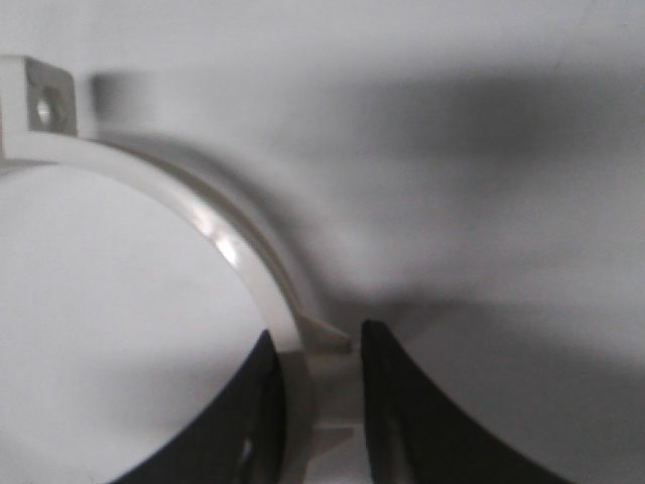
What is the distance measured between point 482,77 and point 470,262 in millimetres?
45

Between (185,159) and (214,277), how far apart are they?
3.2 centimetres

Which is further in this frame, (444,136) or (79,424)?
(79,424)

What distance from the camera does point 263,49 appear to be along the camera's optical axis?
0.402ft

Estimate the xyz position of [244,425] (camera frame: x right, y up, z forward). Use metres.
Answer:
(-0.011, -0.029, 0.075)

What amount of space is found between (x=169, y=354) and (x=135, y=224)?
0.037 meters

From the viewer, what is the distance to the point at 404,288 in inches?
5.07

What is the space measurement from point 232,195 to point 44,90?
47mm

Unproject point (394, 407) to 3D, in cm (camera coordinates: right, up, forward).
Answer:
(1.2, -2.8, 7.9)

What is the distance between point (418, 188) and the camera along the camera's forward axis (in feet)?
0.409

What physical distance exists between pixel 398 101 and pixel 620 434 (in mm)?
103

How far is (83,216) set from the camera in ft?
0.436

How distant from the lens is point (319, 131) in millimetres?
124

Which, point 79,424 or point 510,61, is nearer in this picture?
point 510,61

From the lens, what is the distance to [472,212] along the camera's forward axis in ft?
0.408

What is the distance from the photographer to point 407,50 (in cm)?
12.0

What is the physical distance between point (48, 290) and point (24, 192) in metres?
0.027

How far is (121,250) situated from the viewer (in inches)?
5.26

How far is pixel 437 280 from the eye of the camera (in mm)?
128

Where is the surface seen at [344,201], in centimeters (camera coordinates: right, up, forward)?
(0.6, 0.7, 12.6)

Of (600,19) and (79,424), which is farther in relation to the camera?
(79,424)
